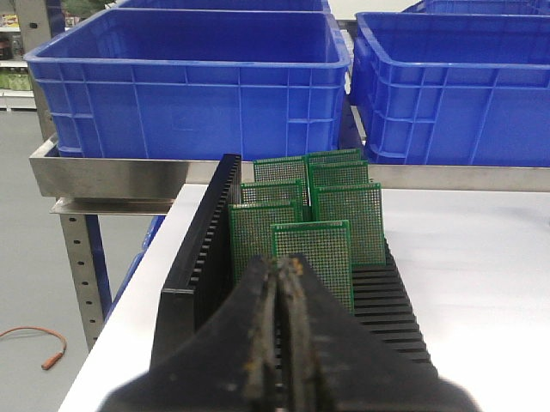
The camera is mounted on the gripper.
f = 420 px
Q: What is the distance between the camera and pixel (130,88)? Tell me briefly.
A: It's roughly 56.3 centimetres from the lens.
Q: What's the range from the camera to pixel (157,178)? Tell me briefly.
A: 63.0 centimetres.
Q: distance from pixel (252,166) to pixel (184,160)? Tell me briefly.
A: Roughly 10.0 centimetres.
